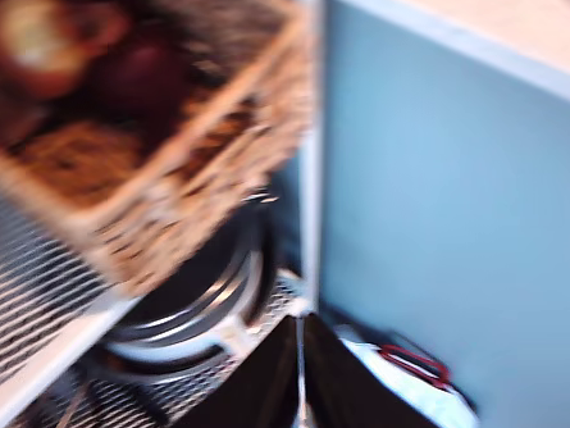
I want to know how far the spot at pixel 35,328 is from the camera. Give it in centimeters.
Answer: ~36.1 cm
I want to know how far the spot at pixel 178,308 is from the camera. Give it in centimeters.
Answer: ~54.7 cm
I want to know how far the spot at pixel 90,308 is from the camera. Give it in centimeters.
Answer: ~36.7 cm
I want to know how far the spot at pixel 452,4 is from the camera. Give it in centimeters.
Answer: ~37.8 cm
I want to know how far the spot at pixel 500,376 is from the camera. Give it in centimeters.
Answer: ~66.3 cm
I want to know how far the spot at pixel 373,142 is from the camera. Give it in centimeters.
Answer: ~52.7 cm
